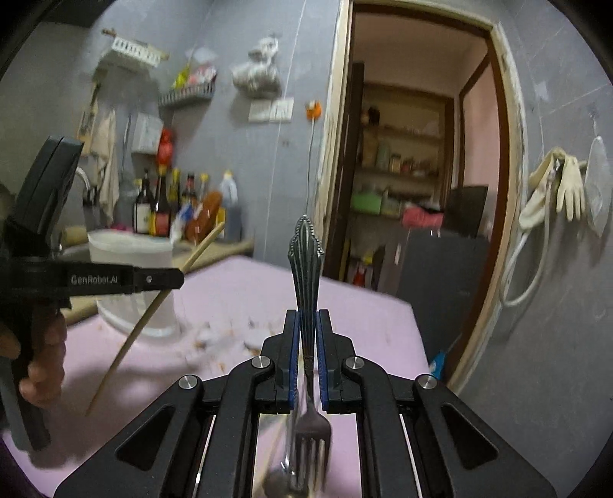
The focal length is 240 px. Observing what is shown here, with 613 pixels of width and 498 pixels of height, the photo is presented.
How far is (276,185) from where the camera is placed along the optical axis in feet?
2.62

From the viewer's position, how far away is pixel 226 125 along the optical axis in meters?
0.80

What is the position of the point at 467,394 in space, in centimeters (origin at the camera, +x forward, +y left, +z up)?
(70.7, -71.4, -60.6)

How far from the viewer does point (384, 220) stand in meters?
1.93

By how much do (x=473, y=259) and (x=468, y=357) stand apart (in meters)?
0.52

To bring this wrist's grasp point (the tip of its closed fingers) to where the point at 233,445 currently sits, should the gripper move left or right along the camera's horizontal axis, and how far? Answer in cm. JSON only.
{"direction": "left", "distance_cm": 1.7}

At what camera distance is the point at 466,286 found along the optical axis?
1011mm

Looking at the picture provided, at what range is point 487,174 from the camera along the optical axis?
101.1 cm

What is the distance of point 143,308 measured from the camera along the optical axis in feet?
0.77

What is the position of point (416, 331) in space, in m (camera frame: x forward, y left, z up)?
(0.377, -0.203, -0.136)

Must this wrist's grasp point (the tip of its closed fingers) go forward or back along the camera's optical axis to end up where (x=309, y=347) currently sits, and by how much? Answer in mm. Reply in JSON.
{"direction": "back", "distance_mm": 19}

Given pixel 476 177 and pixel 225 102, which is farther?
pixel 476 177

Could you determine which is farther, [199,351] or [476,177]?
[476,177]

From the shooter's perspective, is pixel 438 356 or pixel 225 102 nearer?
pixel 225 102

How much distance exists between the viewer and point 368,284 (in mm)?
1748

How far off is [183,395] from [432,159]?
2.24m

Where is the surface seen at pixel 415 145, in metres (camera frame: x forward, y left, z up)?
(1.764, -0.987, 0.982)

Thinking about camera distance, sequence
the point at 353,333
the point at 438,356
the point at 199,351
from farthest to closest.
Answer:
the point at 438,356
the point at 353,333
the point at 199,351

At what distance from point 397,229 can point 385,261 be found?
281 mm

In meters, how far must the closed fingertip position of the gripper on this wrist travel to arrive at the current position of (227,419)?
0.08

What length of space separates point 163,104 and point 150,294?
99.9 centimetres

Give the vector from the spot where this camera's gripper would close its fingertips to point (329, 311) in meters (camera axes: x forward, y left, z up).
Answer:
(0.288, -0.045, -0.064)

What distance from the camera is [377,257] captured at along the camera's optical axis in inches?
67.62

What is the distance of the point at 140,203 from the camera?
28.66 inches

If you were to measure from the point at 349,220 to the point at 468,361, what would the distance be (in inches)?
59.77

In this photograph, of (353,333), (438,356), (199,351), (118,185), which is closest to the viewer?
(199,351)

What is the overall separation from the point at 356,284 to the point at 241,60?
1.59 meters
